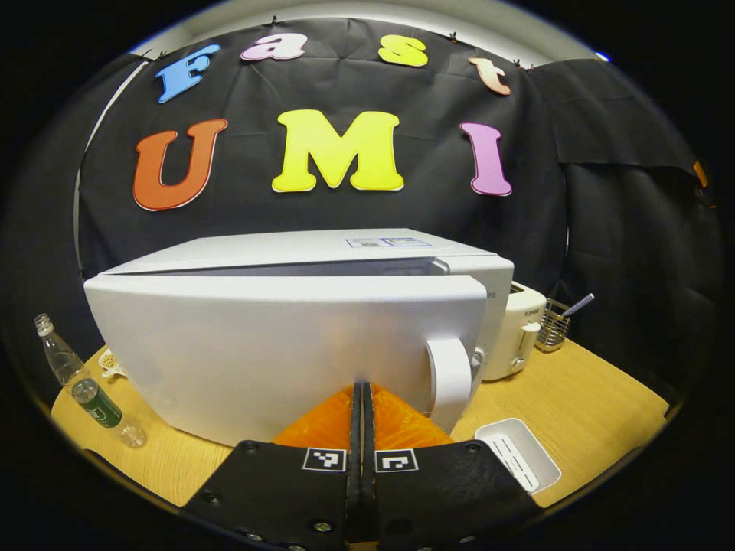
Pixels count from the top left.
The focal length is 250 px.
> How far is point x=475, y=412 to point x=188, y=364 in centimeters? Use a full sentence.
Measured point to point, point x=475, y=412 and point x=188, y=364 are 35.4 centimetres apart.
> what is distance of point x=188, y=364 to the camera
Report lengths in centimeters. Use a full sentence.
From the lens, point x=188, y=364 is about 12.4 centimetres away.
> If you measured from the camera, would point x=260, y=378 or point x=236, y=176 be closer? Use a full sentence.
The nearer to the camera, of point x=260, y=378 and point x=236, y=176, is point x=260, y=378.
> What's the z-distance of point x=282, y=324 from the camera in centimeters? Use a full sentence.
The distance between the camera and point x=282, y=324 comes out to 12.4 centimetres.
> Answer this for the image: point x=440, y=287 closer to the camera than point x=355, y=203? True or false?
True
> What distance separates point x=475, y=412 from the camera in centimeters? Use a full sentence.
The picture puts point x=475, y=412 at a depth of 27.6 centimetres.
